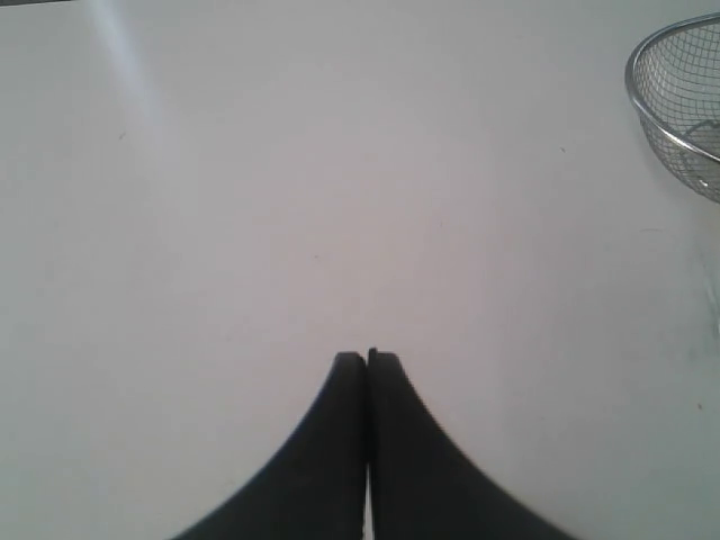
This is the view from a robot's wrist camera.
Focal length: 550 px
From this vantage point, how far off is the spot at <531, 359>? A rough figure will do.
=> roughly 30 cm
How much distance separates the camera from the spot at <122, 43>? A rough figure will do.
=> roughly 61 cm
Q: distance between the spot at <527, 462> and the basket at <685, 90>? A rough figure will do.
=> roughly 32 cm
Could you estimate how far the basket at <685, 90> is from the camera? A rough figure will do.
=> roughly 42 cm
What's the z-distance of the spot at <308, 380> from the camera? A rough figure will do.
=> roughly 30 cm
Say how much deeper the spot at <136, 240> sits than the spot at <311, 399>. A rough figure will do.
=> roughly 10 cm
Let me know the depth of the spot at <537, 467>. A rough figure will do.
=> roughly 26 cm
